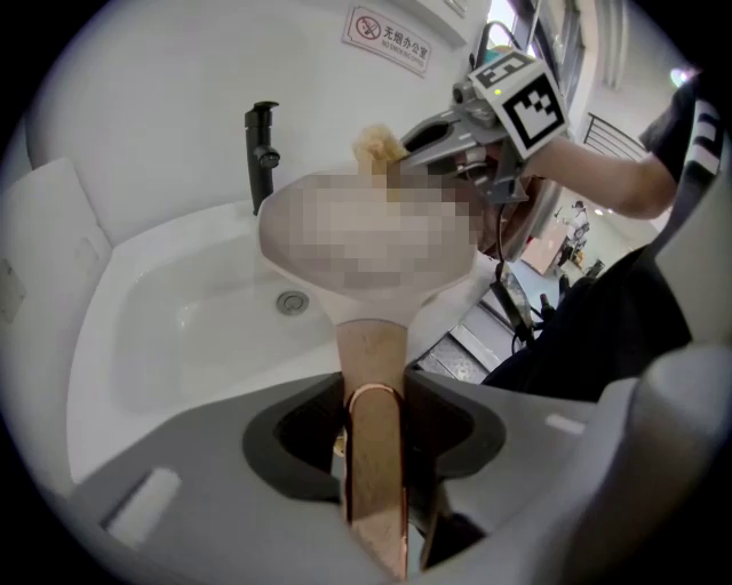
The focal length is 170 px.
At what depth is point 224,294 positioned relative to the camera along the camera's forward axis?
0.27 meters

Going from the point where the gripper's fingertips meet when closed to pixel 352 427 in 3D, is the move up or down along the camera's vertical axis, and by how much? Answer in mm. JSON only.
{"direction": "down", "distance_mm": 20}

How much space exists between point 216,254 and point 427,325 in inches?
13.33

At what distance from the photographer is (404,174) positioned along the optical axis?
0.16 m

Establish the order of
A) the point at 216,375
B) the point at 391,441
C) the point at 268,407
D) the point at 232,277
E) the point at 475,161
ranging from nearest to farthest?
the point at 268,407 < the point at 391,441 < the point at 475,161 < the point at 216,375 < the point at 232,277

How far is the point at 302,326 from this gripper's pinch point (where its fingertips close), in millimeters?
214

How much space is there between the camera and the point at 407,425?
8.3cm

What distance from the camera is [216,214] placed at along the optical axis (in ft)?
0.85

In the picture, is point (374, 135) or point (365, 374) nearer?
point (365, 374)

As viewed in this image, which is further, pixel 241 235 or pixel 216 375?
pixel 241 235

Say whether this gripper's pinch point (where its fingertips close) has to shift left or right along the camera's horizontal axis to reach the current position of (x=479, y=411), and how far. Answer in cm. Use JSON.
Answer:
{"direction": "right", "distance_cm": 3.3}

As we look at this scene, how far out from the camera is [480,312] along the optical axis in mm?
1007

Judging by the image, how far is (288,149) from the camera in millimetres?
294

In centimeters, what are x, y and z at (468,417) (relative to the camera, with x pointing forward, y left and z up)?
(4.8, -3.6, -4.5)

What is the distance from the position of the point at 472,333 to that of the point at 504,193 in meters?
0.97

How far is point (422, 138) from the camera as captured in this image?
15.8 centimetres

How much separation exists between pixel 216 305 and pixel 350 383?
0.32 m

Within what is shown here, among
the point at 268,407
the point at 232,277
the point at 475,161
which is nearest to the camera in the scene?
the point at 268,407

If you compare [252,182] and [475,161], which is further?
[252,182]

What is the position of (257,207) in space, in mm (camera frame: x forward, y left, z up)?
(265, 199, 154)

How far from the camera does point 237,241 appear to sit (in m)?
0.24

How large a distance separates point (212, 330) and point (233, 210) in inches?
9.10

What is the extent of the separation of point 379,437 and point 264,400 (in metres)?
0.06

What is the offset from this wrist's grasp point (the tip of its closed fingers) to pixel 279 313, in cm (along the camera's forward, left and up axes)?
(17.9, 16.6, 1.3)

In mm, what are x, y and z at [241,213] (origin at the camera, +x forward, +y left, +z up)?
(274, 243, 152)

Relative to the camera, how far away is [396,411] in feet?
0.27

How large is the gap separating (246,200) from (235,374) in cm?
34.3
